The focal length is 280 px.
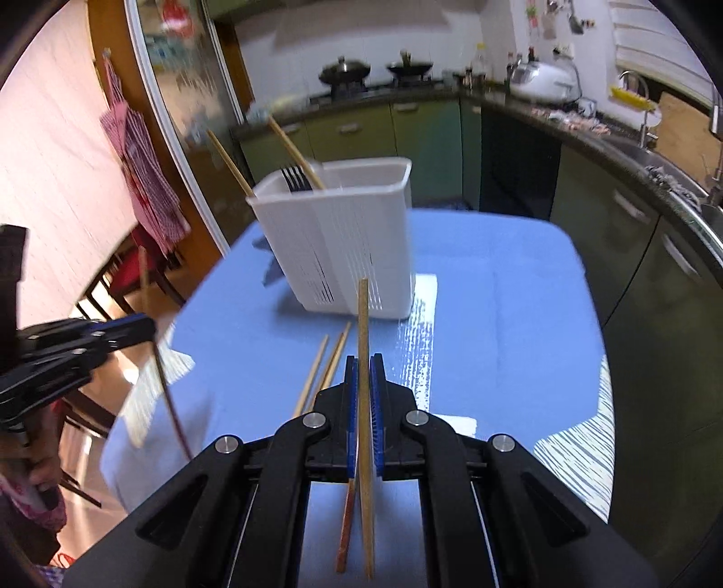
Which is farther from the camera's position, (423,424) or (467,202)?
(467,202)

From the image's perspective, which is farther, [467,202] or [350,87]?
[467,202]

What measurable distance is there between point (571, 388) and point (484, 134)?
1.285 meters

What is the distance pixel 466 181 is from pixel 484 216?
4.428 feet

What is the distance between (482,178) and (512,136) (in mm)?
438

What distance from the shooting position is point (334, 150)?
4.635 feet

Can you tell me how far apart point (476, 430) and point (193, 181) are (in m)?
1.227

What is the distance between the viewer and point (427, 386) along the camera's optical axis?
0.243 metres

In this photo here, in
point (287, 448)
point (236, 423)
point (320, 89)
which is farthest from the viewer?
point (320, 89)

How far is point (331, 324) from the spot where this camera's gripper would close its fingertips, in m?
0.189

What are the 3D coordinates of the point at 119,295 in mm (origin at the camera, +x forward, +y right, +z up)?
(1164, -1381, 17)

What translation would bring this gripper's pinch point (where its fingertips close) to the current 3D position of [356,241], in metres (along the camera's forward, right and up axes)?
(0.101, -0.003, 0.084)

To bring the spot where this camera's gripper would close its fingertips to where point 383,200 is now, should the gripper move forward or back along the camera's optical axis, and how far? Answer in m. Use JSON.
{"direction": "forward", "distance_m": 0.063}

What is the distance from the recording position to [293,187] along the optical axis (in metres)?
0.267

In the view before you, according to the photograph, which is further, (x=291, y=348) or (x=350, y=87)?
(x=350, y=87)

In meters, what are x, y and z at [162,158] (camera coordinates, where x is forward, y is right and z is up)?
(0.835, -0.819, 0.585)

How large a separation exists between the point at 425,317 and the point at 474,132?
1332 mm

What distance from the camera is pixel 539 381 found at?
21.7 cm

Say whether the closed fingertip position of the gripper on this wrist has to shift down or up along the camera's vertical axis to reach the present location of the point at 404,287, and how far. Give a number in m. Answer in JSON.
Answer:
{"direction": "up", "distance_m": 0.047}

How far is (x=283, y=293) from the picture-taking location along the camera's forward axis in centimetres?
36.9

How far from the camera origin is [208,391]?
27.9 cm

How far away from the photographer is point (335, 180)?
0.823 feet

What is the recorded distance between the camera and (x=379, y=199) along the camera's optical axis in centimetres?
19.2

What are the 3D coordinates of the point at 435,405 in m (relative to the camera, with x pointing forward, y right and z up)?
(0.229, 0.068, -0.095)

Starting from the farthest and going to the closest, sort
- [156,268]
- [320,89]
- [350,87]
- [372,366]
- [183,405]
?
[320,89], [350,87], [156,268], [183,405], [372,366]

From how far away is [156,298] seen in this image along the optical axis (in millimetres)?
1692

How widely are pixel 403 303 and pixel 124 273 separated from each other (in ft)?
5.548
